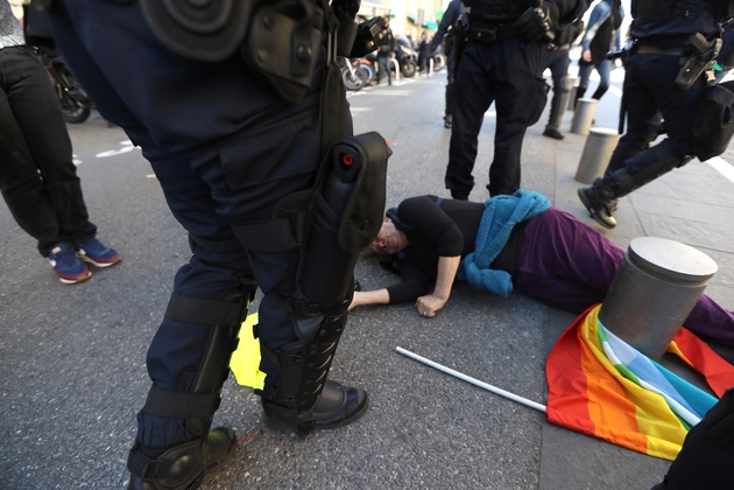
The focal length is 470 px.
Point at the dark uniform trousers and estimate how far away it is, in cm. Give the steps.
Location: (512, 106)
Edges: (466, 196), (513, 37)
Span in the image = sqrt((513 - 466)^2 + (196 - 37)^2) = 166 px
True span: about 86.5 cm
Depth = focal length * true span / span in the image = 470 * 86.5 / 166 = 244.9 cm
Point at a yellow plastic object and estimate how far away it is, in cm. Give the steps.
Location: (247, 356)
Edges: (247, 315), (248, 386)
Span in the image = sqrt((248 - 247)^2 + (386 - 315)^2) = 71 px
True span: about 24.8 cm
Depth = focal length * true span / span in the image = 470 * 24.8 / 71 = 164.2 cm
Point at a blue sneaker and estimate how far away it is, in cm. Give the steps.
Location: (97, 253)
Edges: (77, 247), (121, 259)
Span in the image = sqrt((121 - 77)^2 + (259 - 247)^2) = 46 px
True span: about 21.2 cm
Depth = focal length * true span / span in the image = 470 * 21.2 / 46 = 216.6 cm
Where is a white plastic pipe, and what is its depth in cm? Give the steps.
Location: (472, 380)
Edges: (395, 348), (544, 410)
Span in the image = sqrt((544 - 395)^2 + (410 - 348)^2) = 161 px
True span: about 53.1 cm
Depth = focal length * true span / span in the image = 470 * 53.1 / 161 = 155.0 cm
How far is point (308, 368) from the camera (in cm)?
124.2
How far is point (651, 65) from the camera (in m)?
2.289
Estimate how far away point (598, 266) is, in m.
1.832
